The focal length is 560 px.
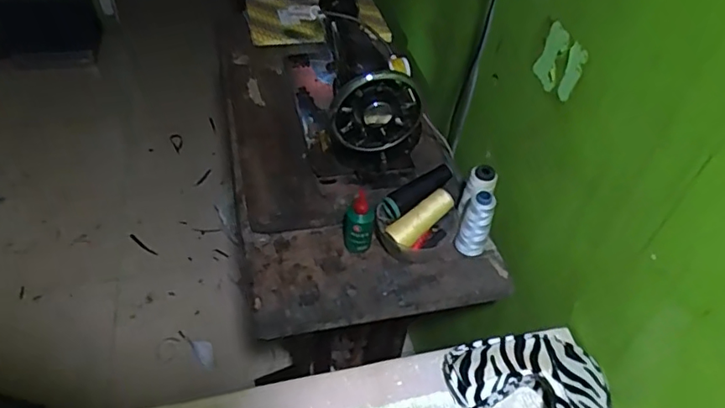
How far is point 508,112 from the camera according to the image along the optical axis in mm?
945

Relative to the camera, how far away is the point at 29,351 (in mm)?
1661

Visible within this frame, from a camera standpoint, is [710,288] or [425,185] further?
[425,185]

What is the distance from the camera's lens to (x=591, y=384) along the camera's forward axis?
2.129ft

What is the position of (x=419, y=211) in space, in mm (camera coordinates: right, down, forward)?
(85, 11, 835)

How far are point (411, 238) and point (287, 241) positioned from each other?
19.3 cm

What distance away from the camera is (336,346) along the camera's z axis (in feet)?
4.57

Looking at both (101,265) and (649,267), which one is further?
(101,265)

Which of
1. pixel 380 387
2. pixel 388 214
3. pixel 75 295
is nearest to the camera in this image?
pixel 380 387

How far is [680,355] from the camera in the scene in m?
0.58

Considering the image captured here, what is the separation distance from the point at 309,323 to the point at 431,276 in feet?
0.64

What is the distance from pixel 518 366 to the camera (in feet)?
2.17

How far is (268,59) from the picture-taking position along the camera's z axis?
1.25 m

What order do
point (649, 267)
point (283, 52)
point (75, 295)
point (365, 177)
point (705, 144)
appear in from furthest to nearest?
point (75, 295) > point (283, 52) > point (365, 177) > point (649, 267) > point (705, 144)

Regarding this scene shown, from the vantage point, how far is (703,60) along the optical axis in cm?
52.2

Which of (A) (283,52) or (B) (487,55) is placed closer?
(B) (487,55)

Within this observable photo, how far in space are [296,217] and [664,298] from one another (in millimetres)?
532

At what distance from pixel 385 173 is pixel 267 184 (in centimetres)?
20.3

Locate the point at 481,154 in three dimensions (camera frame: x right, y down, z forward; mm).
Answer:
(223, -92, 1044)

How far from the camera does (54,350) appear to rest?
1.65 metres

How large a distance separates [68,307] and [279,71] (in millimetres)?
1070

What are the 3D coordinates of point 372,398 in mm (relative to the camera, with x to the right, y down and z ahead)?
(12, 240, 687)

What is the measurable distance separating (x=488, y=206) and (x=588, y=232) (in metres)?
0.14
